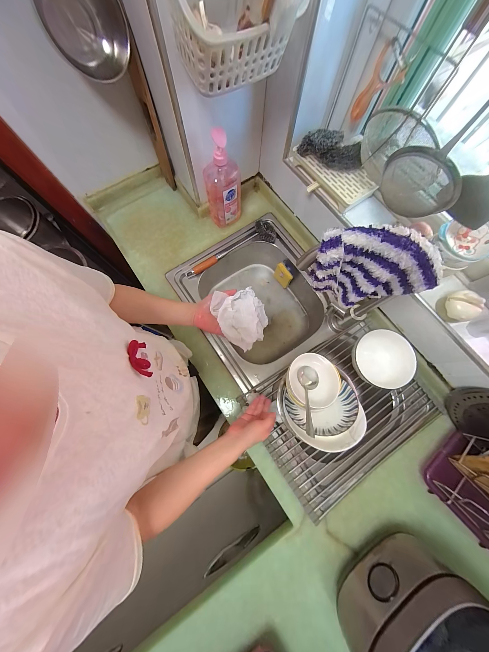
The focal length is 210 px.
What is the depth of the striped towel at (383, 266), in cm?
34.6
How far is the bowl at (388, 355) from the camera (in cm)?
57.2
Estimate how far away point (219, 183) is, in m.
0.56
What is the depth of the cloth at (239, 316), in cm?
46.8
